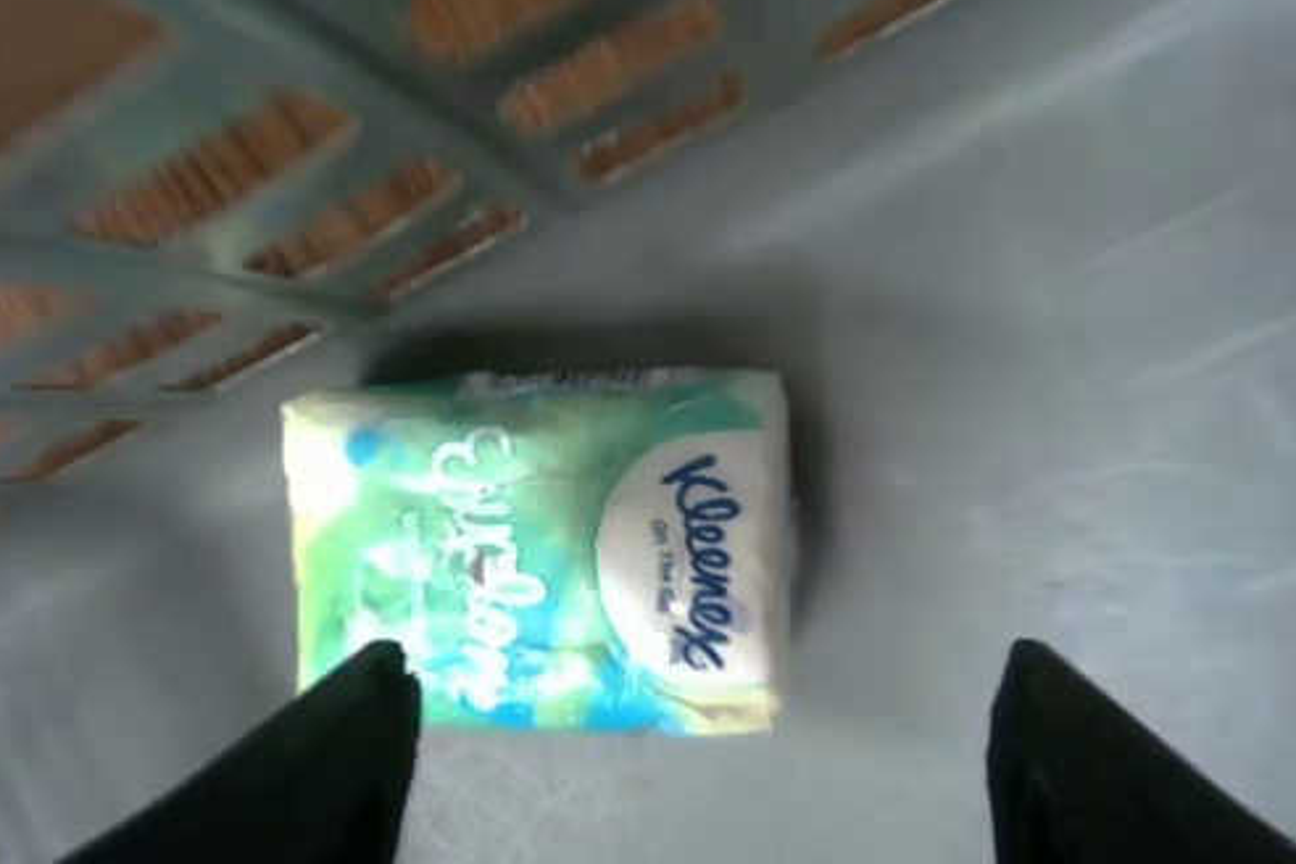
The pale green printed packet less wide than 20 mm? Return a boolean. False
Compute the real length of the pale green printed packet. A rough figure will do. 70 mm.
